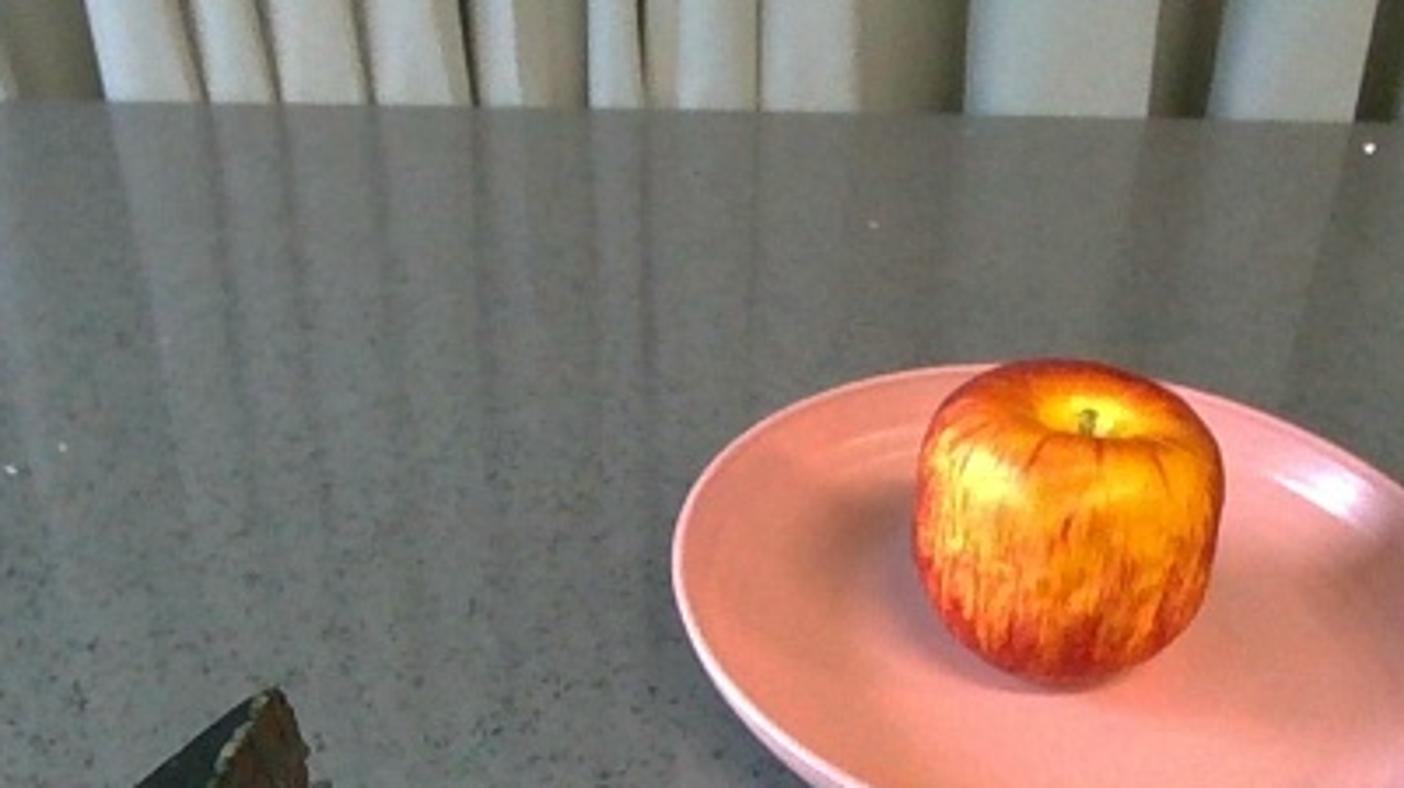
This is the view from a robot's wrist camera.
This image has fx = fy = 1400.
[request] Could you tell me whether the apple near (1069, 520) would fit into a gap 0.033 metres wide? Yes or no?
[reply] no
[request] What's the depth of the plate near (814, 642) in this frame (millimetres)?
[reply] approximately 336 millimetres
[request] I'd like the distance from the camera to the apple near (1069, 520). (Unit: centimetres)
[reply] approximately 29.4 centimetres
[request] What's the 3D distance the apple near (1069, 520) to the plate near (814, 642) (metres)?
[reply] approximately 0.074 metres
